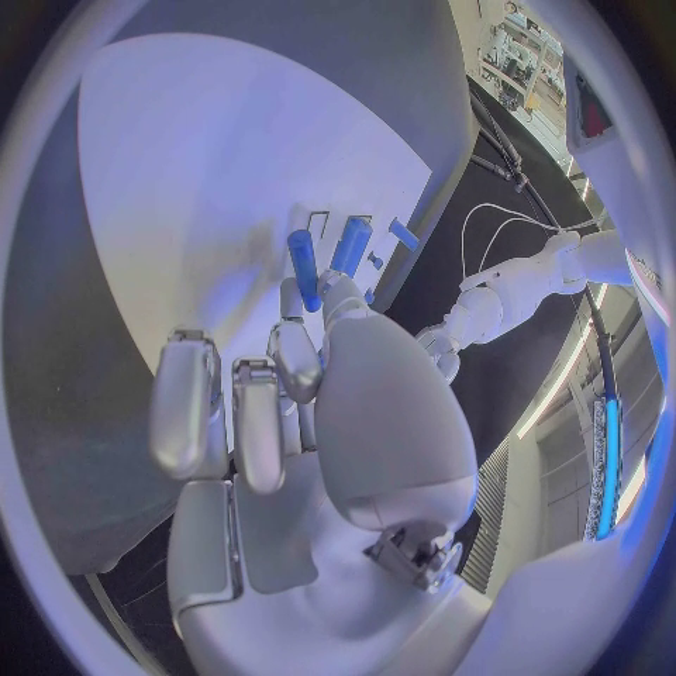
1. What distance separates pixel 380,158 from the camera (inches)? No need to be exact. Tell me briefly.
Around 6 inches.
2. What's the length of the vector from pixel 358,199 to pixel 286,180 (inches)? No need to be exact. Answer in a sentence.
The distance is about 3 inches.
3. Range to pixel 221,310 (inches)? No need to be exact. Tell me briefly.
5 inches from the camera.
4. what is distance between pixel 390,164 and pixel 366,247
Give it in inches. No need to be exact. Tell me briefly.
Around 3 inches, point to point.
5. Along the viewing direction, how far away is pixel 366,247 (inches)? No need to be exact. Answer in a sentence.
It's about 9 inches away.
